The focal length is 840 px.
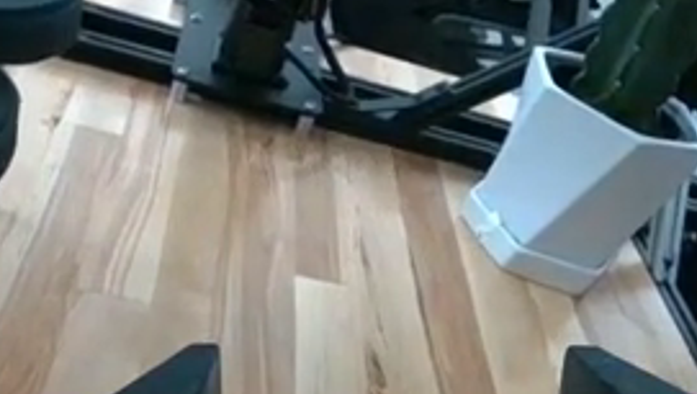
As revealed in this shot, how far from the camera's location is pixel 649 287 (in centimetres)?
70.9

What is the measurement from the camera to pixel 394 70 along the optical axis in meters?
0.821

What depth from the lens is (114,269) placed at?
506mm

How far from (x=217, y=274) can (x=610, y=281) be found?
344 mm

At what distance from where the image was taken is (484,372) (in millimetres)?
547

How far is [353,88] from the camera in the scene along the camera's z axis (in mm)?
755

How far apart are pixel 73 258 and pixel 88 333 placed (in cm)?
6.3

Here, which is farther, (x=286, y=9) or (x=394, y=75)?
(x=394, y=75)

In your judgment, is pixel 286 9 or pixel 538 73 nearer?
pixel 538 73

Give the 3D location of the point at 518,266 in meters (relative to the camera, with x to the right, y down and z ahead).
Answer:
(0.131, 0.054, 0.648)

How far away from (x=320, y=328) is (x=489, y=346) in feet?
0.404

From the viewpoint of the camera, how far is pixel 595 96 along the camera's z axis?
618 millimetres

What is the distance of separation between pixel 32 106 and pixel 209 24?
0.657ft

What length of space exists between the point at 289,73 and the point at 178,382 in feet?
2.143

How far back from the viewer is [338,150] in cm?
72.1

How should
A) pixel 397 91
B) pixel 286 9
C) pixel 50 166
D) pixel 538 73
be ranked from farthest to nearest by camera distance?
pixel 397 91 → pixel 286 9 → pixel 538 73 → pixel 50 166

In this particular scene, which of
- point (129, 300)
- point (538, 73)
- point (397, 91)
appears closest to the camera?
point (129, 300)

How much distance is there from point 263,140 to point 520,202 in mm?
214

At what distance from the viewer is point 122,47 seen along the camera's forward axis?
69.9 cm

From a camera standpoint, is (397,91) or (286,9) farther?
(397,91)

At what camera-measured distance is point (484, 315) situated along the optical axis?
0.599 metres

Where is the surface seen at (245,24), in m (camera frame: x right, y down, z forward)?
(-0.084, -0.140, 0.688)

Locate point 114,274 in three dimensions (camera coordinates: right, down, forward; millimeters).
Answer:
(-142, 47, 502)
